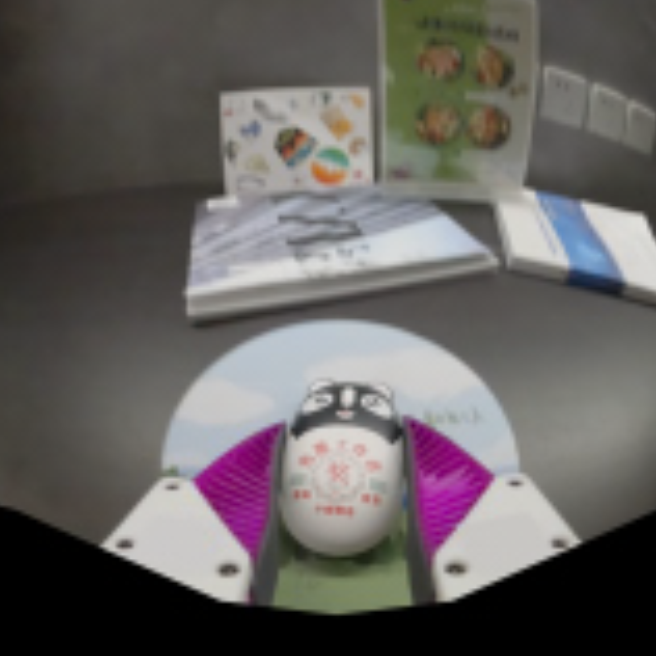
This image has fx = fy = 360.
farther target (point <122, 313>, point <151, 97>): point <151, 97>
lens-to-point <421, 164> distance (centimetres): 43.7
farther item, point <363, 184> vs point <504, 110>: point <363, 184>
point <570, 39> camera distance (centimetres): 32.1
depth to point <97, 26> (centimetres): 33.0
